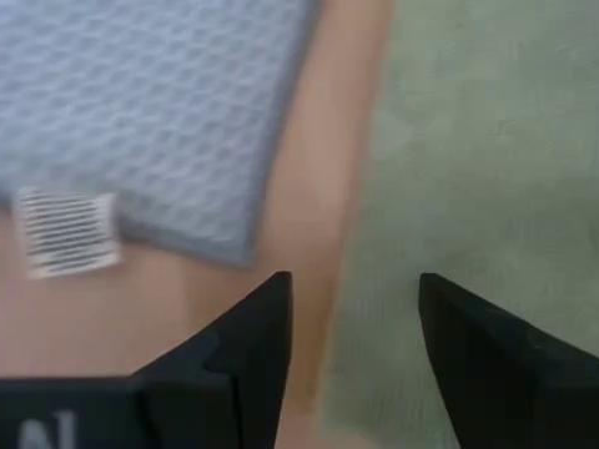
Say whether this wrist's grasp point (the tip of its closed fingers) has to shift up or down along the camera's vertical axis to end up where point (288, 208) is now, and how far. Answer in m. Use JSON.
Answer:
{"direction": "up", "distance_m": 0.024}

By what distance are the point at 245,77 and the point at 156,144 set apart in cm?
3.7

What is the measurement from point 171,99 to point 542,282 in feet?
0.455

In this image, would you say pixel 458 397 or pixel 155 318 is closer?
pixel 458 397

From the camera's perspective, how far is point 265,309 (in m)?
0.080

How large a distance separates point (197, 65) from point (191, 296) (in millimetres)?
77

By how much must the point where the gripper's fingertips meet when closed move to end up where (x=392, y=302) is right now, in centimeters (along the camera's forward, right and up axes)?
(2.3, 1.3, -0.7)

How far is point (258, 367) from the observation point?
68mm

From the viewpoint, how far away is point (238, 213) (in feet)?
0.436

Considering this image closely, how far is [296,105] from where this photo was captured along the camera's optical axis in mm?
142

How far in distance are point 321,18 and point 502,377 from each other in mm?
132

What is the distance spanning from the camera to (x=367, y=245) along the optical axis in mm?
135

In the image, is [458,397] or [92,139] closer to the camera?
[458,397]

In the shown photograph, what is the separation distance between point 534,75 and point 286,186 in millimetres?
99

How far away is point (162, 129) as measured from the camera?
0.442 feet

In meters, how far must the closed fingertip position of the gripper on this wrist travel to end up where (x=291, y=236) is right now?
0.037

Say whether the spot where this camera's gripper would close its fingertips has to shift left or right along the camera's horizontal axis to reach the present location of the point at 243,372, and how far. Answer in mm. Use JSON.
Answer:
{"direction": "left", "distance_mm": 26}

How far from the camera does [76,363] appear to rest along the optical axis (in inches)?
5.01

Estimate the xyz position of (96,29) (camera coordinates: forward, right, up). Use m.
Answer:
(0.138, -0.067, 0.065)

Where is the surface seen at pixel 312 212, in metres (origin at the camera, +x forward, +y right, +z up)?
(0.136, 0.005, 0.004)

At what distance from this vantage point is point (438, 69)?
0.144m

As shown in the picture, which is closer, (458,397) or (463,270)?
(458,397)

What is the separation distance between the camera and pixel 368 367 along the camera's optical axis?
0.420ft

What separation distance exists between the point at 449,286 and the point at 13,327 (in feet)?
0.422

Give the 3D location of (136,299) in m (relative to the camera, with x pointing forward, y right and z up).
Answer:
(0.131, -0.051, -0.024)
